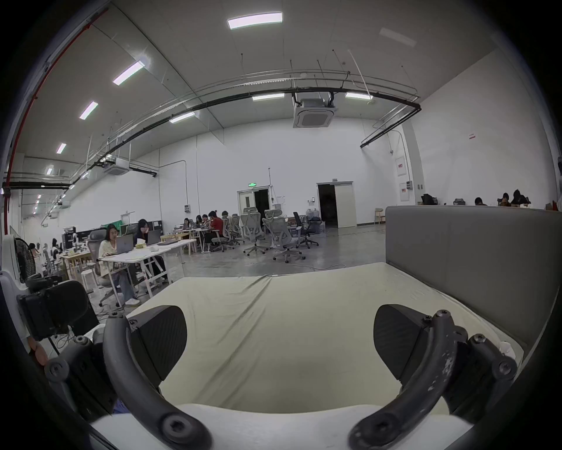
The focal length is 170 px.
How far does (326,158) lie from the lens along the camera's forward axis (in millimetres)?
6637

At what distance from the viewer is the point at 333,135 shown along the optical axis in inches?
255.53

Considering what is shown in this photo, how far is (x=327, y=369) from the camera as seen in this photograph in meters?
0.434

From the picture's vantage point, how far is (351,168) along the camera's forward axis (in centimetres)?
661.2

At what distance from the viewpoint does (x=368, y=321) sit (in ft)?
2.157

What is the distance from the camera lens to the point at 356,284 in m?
1.057

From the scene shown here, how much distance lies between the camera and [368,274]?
1184mm

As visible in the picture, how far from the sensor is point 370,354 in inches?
17.92

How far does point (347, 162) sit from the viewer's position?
6.595 m
